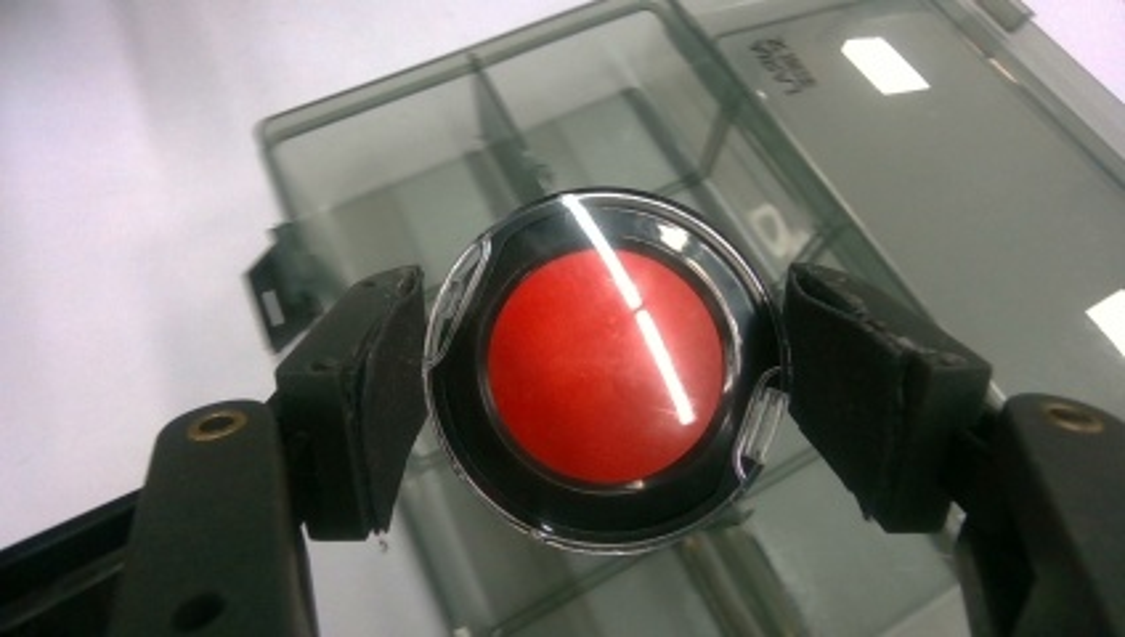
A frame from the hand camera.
Width-wise, the glossy round red-centred disc comes in at 1.4 inches.
Measured from the camera, the glossy round red-centred disc is 3.5 inches away.
